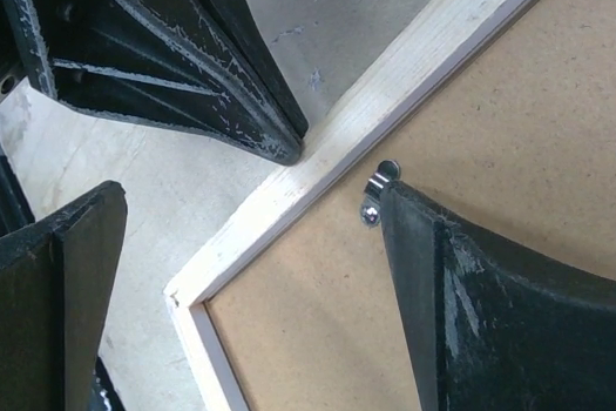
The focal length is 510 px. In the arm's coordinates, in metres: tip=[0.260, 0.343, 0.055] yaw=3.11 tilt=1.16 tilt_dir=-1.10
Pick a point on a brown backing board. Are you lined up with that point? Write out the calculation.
Brown backing board: pixel (575, 142)
Where the gripper would land if lowered straight down: (326, 186)
Offset right in the image ≈ 0.073 m
Offset up in the image ≈ 0.013 m
Image right, in the arm's axes = (cos(yaw), sin(yaw)) = (cos(3.11), sin(3.11)) = (-1.000, 0.032)
Image up, in the arm's axes = (-sin(yaw), cos(yaw)) = (-0.032, -1.000)
Move = offset right × image right + offset up × image up = 0.073 × (-1.000, 0.032) + 0.013 × (-0.032, -1.000) = (-0.073, -0.011) m
Target = tip + move = (0.260, 0.343) + (-0.073, -0.011) = (0.187, 0.332) m
Length of the move = √((-0.073)² + (-0.011)²) = 0.074 m
Lined up (within 0.02 m)? 0.074 ≥ 0.02, so no
